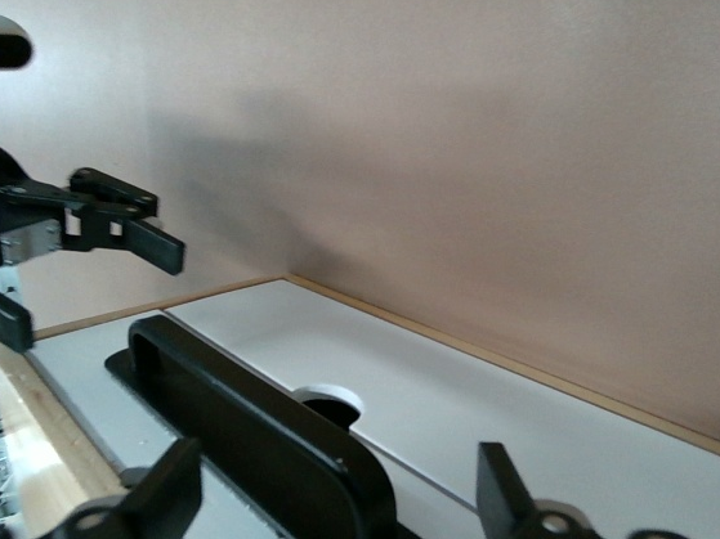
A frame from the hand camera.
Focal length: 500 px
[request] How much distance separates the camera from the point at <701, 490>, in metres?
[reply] About 0.18 metres.
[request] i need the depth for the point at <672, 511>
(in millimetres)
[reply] About 172 millimetres.
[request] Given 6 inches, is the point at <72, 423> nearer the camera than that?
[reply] No.
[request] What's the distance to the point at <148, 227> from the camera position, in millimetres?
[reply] About 297 millimetres.
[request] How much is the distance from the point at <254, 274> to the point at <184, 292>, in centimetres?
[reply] About 15 centimetres.
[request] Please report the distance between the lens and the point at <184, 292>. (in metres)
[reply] About 0.57 metres.
